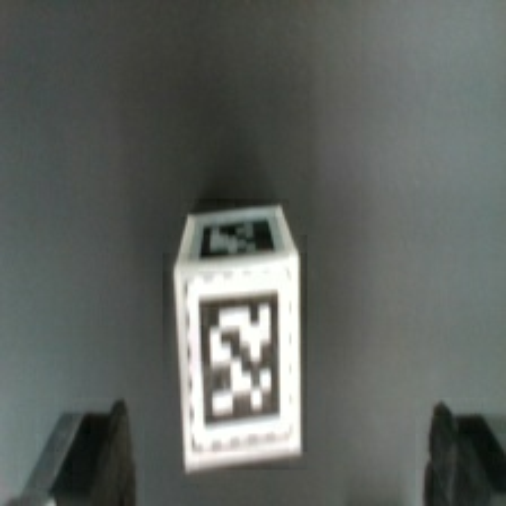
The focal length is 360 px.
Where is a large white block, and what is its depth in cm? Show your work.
Location: (236, 272)
Endpoints: (180, 341), (299, 335)
Size in pixels = √((299 - 180)² + (341 - 335)²) = 119 px
Actual size ≈ 3.0 cm
Depth = focal length · actual size / size in pixels = 360 · 3.0 / 119 = 9.1 cm
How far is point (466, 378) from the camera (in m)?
0.133
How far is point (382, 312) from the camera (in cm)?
12.6
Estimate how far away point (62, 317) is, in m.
0.118
